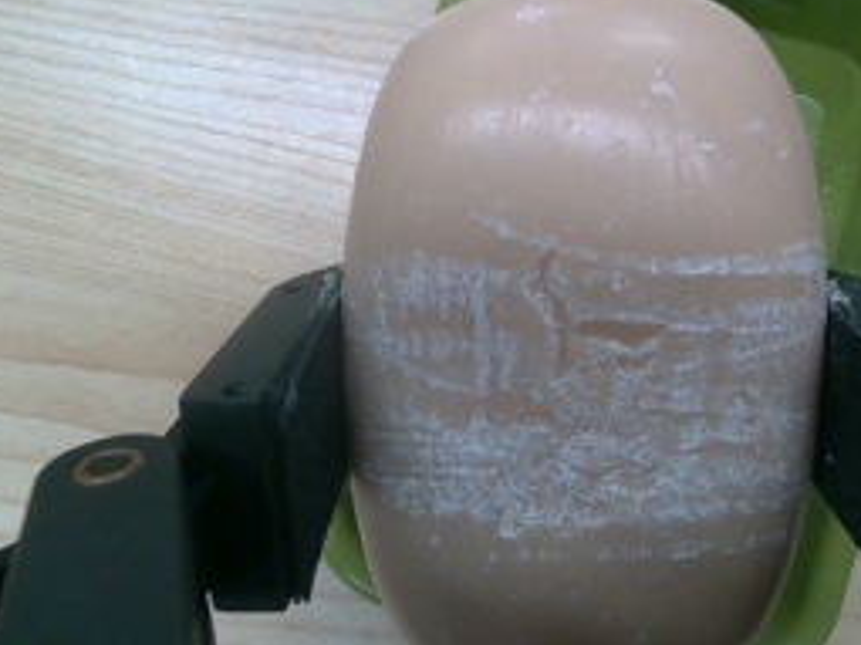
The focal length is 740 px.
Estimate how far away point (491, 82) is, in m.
0.071
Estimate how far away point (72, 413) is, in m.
0.159
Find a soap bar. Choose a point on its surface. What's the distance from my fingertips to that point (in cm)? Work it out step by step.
Where the fingertips would meet: at (586, 353), depth ~ 11.2 cm
Soap bar: at (582, 305), depth ~ 7.2 cm
Forward = object depth - fingertip depth = 7.2 - 11.2 = -4.0 cm
Right of the fingertips ~ -0.4 cm
Down from the fingertips ~ -0.8 cm
Straight-line distance = sqrt(forward**2 + right**2 + down**2) = sqrt((-4.0)**2 + (-0.4)**2 + (-0.8)**2) = 4.1 cm
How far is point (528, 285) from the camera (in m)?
0.072
